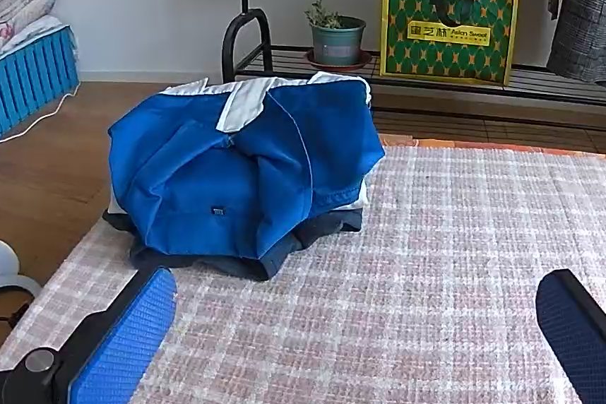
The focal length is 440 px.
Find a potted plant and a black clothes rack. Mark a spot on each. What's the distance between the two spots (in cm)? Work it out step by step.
Potted plant: at (336, 36), depth ≈ 112.5 cm
Black clothes rack: at (532, 80), depth ≈ 116.0 cm
Gap across the image ≈ 56.6 cm
Depth gap = 116.0 - 112.5 = 3.5 cm
Straight-line distance = √(gap across the image² + depth gap²) = √(56.6² + 3.5²) = 56.7 cm
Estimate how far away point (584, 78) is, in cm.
89.6
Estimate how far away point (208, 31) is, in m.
1.616
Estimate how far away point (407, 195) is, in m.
0.533
